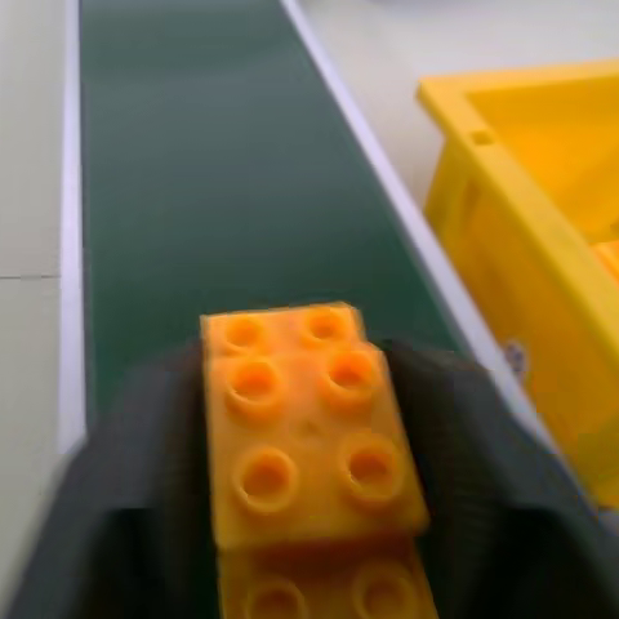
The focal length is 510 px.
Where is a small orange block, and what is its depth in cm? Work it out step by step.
Location: (312, 464)
Edges: (208, 434), (399, 417)
Apparent size = √((399 − 208)² + (434 − 417)²) = 192 px
Actual size ≈ 3.1 cm
Depth = focal length × actual size / apparent size = 510 × 3.1 / 192 = 8.2 cm
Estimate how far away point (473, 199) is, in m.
0.148
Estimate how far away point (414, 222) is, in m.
0.142
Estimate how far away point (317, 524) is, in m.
0.072
